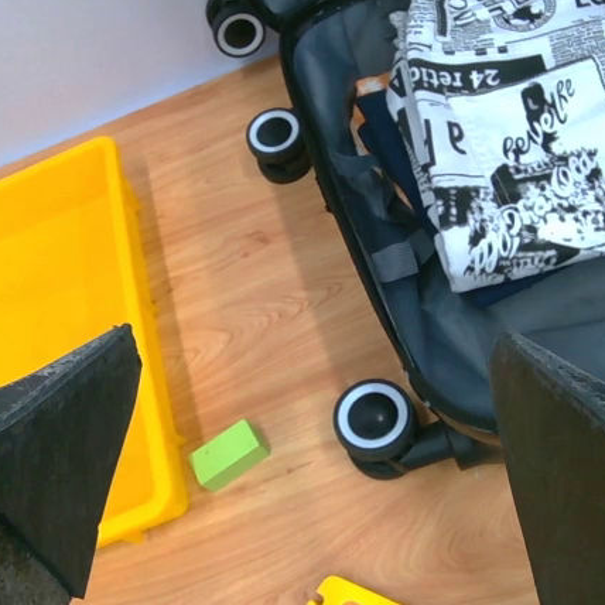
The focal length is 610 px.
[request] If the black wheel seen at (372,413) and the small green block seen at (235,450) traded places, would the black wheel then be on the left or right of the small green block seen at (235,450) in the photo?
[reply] left
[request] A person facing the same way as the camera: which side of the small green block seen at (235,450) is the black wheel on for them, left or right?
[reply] right
